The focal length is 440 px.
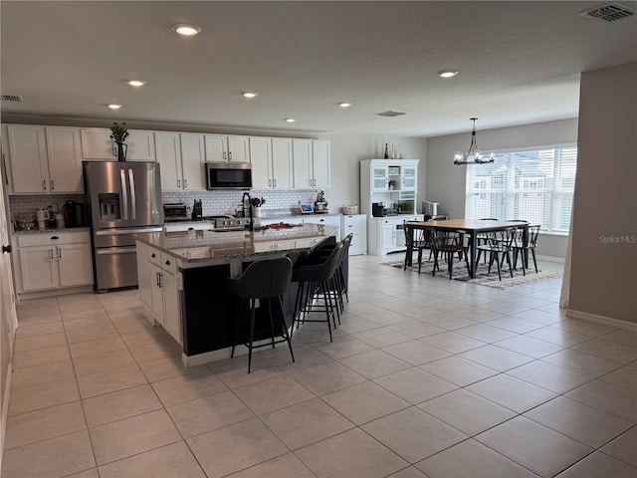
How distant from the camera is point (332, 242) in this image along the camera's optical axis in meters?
5.23

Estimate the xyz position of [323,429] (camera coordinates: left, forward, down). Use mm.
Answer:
(-32, 2531, 1104)

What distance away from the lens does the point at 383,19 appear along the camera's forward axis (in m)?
2.78

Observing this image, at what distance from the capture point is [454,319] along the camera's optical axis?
4.58 m

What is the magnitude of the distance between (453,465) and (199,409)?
1557 mm

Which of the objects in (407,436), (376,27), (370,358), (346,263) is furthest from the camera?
(346,263)

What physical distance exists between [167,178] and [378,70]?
157 inches

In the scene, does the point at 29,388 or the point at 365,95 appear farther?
the point at 365,95

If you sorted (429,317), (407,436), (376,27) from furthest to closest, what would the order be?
(429,317) > (376,27) > (407,436)

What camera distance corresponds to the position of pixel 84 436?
2.52 metres

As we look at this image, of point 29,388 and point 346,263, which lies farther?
point 346,263

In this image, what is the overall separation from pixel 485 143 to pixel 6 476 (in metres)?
8.81

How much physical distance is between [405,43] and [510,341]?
268 cm

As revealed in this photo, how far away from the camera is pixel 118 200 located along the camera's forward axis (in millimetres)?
5965

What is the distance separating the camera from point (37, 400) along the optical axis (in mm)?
2959

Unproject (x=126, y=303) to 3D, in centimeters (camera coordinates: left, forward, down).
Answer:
(238, 542, 80)

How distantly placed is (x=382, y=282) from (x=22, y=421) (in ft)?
15.1

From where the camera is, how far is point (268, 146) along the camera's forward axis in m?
7.61

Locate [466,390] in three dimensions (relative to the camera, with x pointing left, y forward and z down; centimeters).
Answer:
(-101, 297, 103)

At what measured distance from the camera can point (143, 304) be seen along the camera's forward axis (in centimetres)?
474

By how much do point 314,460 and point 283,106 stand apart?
4.39 meters

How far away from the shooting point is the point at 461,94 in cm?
510

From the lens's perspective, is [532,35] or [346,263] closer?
[532,35]
